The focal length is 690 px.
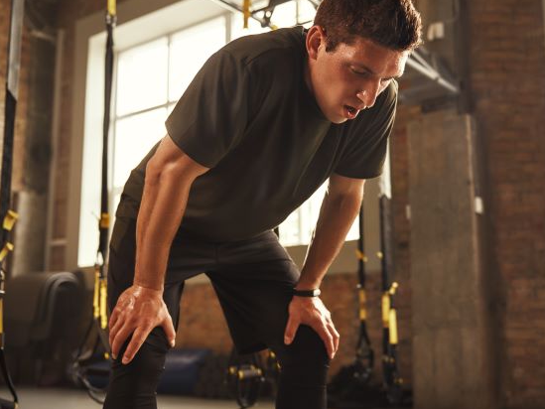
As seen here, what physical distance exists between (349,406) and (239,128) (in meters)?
3.92

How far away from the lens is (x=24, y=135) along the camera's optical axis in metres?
8.64

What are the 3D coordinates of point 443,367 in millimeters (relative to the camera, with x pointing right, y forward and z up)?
(1235, 4942, -1181)

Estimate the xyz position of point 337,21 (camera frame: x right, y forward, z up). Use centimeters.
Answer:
(14, 151, 41)

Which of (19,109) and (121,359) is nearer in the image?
(121,359)

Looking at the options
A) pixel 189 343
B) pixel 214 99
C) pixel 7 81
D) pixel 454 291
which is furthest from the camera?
pixel 189 343

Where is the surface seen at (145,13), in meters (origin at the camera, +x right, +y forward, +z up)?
(-1.47, 7.94, 2.21)

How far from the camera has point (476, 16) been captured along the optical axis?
216 inches

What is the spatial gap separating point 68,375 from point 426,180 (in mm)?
4551

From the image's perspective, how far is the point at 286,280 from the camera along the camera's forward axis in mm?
1930

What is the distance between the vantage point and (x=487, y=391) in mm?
4788

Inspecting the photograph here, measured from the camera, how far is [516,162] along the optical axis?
519 cm

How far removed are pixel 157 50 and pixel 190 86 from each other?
7158 millimetres

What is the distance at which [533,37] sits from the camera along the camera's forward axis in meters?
5.25

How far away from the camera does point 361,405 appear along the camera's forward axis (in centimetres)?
507

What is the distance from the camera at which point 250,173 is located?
5.51 feet

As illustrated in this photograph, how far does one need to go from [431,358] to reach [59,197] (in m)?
5.39

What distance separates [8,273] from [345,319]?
14.5 feet

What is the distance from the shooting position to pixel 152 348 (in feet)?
5.24

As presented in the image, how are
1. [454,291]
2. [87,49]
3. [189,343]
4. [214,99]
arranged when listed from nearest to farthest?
[214,99] < [454,291] < [189,343] < [87,49]

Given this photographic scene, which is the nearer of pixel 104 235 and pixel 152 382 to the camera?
pixel 152 382

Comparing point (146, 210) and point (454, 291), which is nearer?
point (146, 210)

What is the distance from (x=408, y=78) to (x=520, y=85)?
0.94 m
